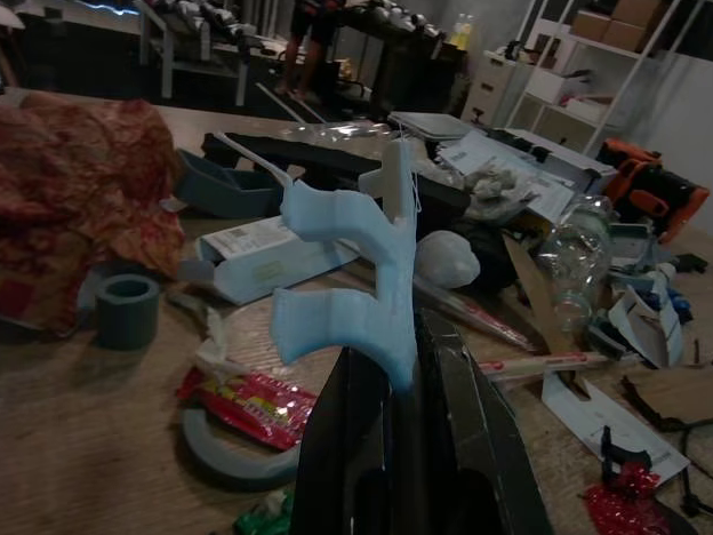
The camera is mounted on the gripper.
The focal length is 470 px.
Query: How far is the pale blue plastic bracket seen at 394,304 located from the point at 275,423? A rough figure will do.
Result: Approximately 16cm
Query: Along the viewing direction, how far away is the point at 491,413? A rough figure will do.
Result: Approximately 7cm
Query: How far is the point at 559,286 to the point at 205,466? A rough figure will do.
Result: Approximately 31cm
